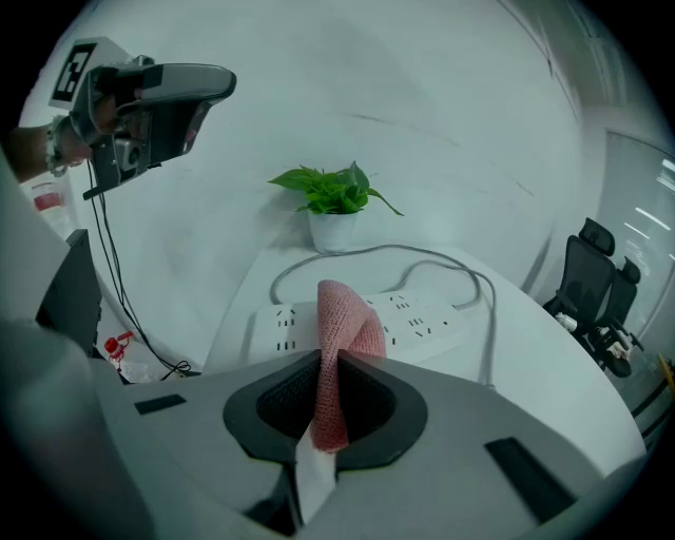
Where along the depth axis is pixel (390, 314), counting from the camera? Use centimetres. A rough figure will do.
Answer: 16 cm.
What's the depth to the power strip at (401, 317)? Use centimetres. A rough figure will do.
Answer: 16 cm.
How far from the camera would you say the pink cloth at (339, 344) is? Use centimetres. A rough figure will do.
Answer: 10 cm.
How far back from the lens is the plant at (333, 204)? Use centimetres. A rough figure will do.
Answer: 27 cm.
